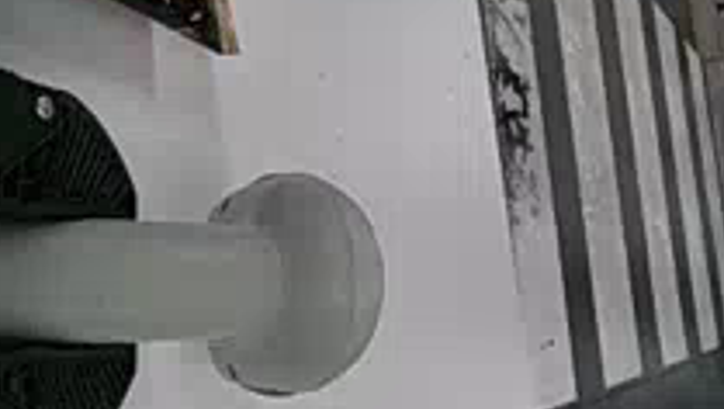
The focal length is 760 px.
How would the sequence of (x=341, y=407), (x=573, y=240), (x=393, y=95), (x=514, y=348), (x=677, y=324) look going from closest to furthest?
(x=341, y=407) → (x=393, y=95) → (x=514, y=348) → (x=573, y=240) → (x=677, y=324)

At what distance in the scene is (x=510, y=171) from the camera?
8.242 feet

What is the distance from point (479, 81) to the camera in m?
0.57

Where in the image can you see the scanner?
[306,285]

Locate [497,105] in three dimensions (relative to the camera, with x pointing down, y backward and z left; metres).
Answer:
(-0.321, -2.517, -0.446)

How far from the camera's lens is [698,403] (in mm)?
4206

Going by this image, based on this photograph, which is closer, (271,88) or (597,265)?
(271,88)

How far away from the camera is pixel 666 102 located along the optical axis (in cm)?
470.1

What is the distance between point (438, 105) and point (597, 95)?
3.19m

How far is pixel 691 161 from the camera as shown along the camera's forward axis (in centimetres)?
504.8

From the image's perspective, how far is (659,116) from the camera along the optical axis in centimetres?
446.3

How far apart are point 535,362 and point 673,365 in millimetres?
1820

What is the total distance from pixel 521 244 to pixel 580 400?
2.215ft

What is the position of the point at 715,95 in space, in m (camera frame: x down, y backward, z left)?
(-0.879, -6.159, -2.871)

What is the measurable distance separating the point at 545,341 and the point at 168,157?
2.37m

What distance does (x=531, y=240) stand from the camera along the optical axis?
2563 mm

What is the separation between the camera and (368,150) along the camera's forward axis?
426 mm

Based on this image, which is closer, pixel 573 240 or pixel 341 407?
pixel 341 407
